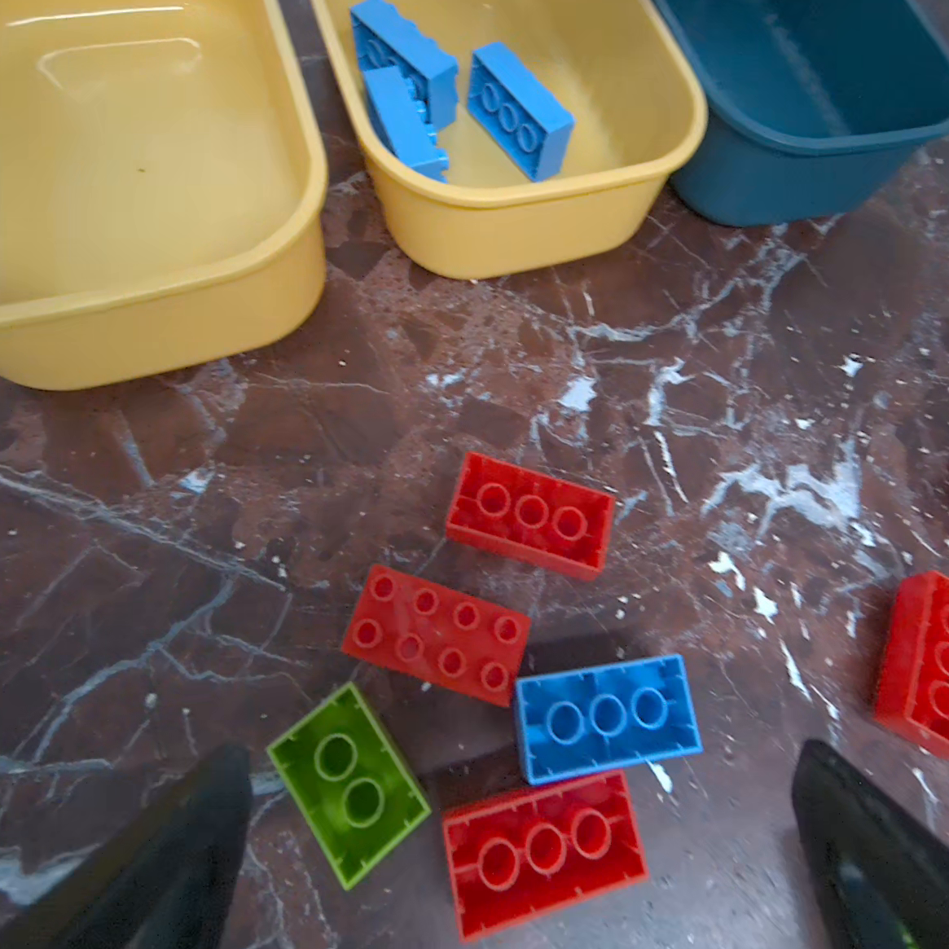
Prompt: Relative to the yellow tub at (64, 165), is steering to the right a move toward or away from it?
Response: Away from.

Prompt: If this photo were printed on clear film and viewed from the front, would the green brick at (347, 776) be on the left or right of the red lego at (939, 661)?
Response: Left.

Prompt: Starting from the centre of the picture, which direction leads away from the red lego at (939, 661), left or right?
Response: Left.

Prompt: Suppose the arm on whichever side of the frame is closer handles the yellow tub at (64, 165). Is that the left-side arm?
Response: Yes.

